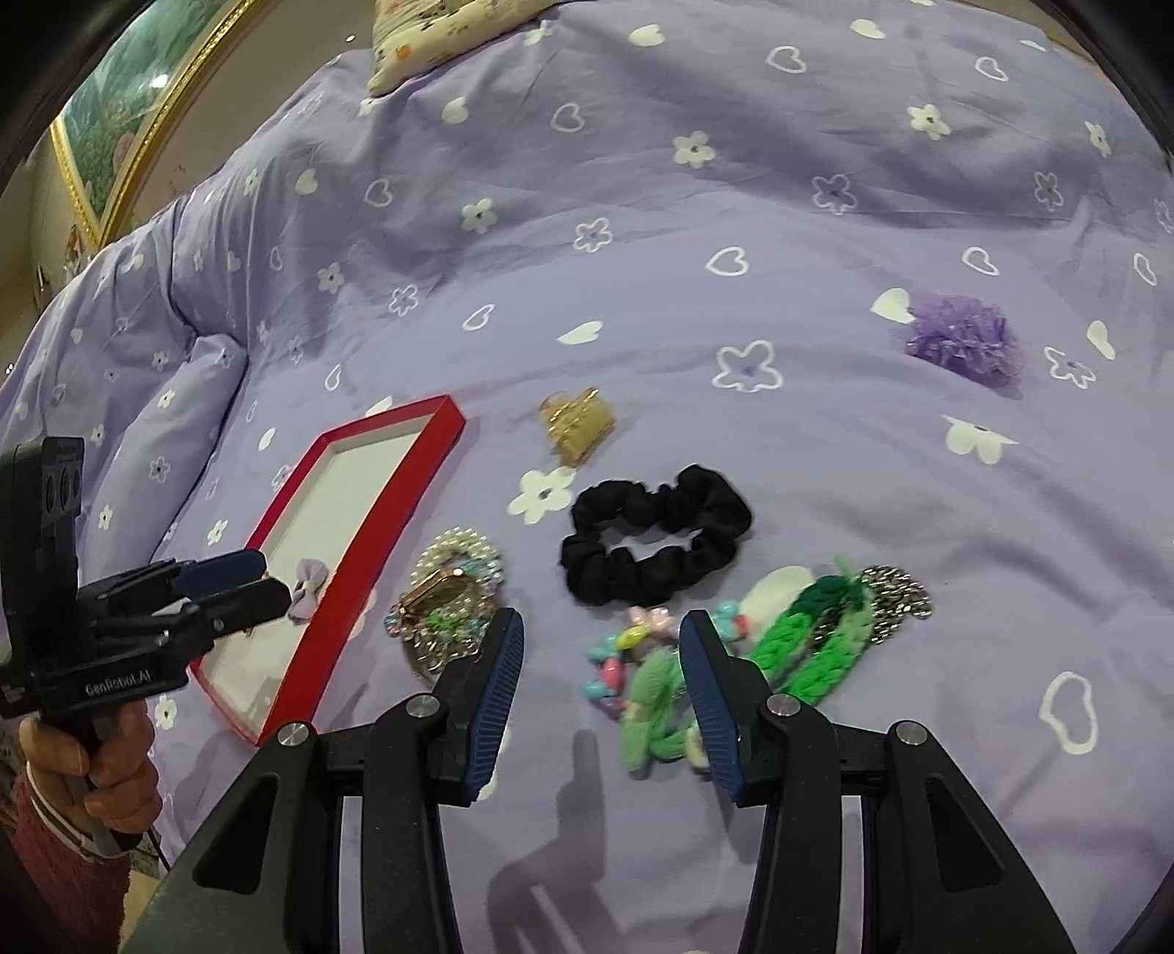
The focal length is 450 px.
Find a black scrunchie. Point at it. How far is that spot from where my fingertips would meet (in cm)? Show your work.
Where the fingertips would meet: at (599, 628), depth ≈ 12.9 cm
Black scrunchie: at (703, 501), depth ≈ 19.3 cm
Ahead = object depth - fingertip depth = 19.3 - 12.9 = 6.4 cm
Right of the fingertips ≈ 4.6 cm
Down from the fingertips ≈ -3.8 cm
Total distance = √(ahead² + right² + down²) = √(6.4² + 4.6² + (-3.8)²) = 8.7 cm
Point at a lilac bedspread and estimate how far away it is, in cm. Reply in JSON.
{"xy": [695, 210], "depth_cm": 35.8}
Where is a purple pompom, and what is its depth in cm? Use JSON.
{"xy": [963, 336], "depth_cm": 18.3}
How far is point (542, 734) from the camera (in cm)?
16.6
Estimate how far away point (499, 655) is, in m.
0.096
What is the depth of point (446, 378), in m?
0.390
